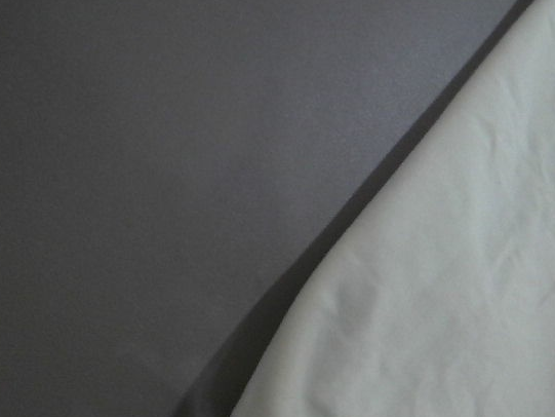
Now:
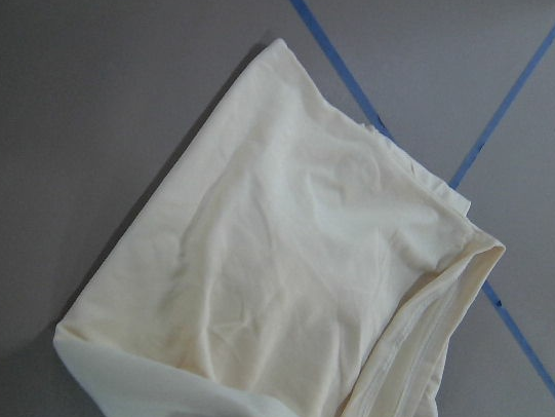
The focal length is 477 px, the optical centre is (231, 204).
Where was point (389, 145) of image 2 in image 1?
out of view
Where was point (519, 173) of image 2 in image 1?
out of view
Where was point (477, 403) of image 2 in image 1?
out of view
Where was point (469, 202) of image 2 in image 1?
out of view
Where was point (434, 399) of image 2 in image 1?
out of view
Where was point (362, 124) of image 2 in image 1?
out of view
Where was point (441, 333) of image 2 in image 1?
out of view
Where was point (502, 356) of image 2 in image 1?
out of view
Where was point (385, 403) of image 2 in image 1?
out of view
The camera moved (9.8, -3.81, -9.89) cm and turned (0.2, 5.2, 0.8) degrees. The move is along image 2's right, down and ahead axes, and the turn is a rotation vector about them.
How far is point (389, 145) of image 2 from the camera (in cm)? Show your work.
Same point in image 1: out of view, so can't triangulate
Depth by eye ≈ 36.8 cm
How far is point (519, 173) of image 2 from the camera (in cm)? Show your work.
Same point in image 1: out of view, so can't triangulate
Depth by eye ≈ 46.4 cm
